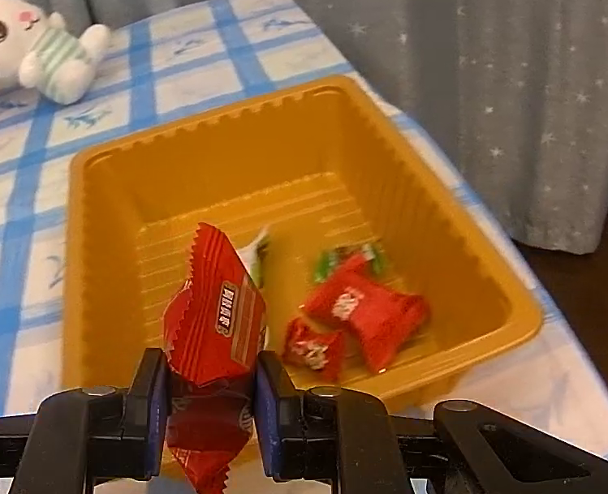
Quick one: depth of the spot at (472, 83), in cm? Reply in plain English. The distance from the camera to the spot at (472, 83) is 116.6cm.
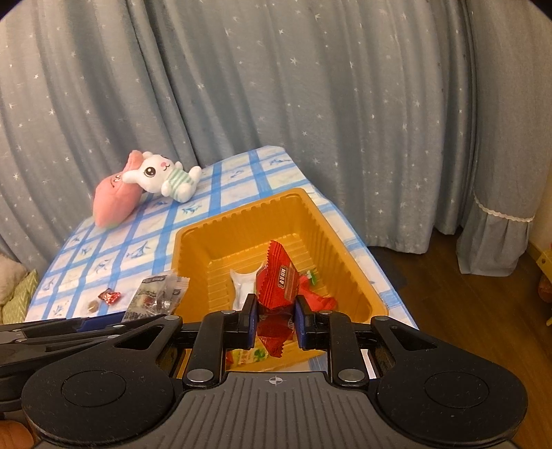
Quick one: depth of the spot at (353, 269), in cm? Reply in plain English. The distance from the camera to the spot at (353, 269) is 25.1cm.
